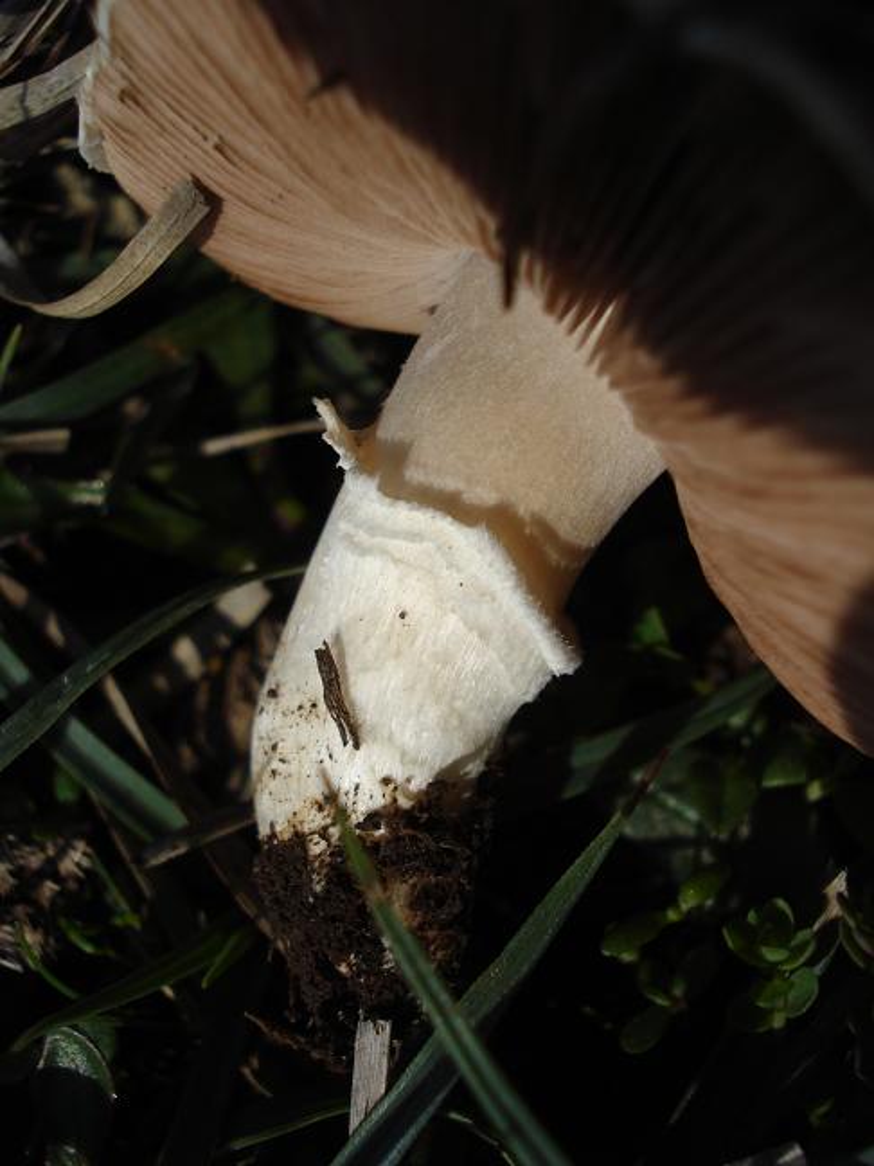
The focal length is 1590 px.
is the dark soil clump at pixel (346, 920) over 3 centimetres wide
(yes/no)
no
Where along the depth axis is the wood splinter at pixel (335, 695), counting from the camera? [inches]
It's about 5.1 inches away.
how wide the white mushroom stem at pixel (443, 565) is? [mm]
Roughly 23 millimetres.
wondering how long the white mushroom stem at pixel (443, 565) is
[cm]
Around 4.7 centimetres long.
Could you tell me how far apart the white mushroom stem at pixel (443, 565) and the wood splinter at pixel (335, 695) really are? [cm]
approx 1.4 centimetres
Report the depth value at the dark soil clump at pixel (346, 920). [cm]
Roughly 13.2 centimetres.
